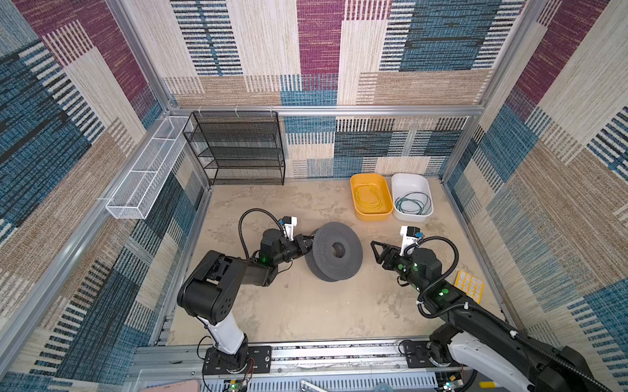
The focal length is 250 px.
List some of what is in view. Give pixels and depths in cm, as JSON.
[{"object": "yellow plastic bin", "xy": [371, 197], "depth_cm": 115.0}, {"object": "white plastic bin", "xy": [412, 194], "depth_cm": 114.1}, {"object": "green cable", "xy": [413, 203], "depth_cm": 113.1}]
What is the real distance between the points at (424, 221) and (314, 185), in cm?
52.4
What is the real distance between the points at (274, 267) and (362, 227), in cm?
44.7
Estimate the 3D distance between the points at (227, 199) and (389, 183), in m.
0.755
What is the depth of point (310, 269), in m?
0.844
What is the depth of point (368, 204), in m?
1.110
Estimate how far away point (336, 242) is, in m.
0.864
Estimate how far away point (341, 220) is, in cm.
108.1
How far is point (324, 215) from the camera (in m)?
1.093
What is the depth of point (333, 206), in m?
1.134
